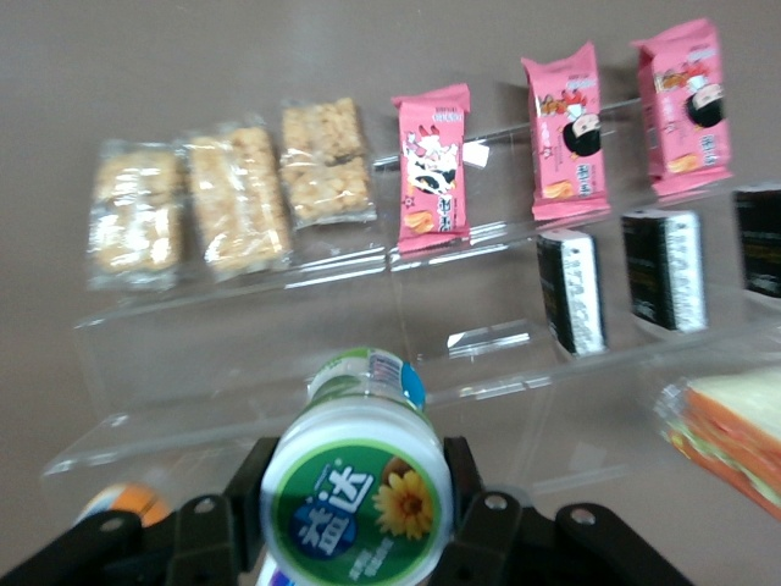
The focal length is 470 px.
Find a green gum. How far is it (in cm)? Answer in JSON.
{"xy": [356, 487], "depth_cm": 12.3}
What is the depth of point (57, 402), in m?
0.437
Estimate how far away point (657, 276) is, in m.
0.293
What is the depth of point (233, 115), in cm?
40.1
